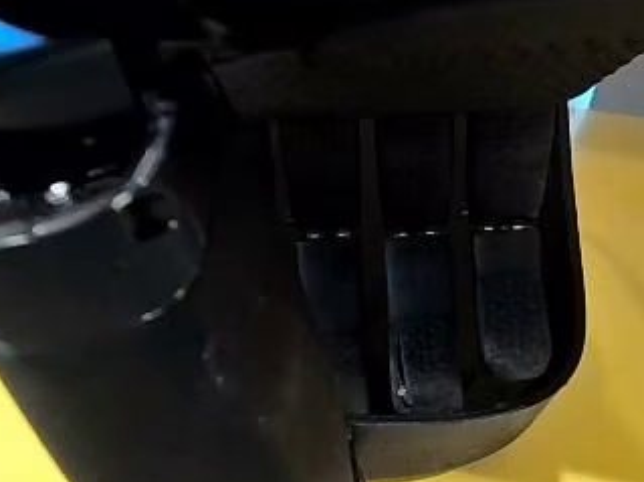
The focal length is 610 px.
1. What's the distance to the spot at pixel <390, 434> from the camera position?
about 0.084 m
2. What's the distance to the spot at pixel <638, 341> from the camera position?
about 0.205 m
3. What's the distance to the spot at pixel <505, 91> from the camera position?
about 0.069 m
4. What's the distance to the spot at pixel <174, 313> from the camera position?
about 0.056 m
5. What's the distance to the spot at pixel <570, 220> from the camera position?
about 0.093 m
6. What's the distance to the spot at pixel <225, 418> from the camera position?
about 0.062 m
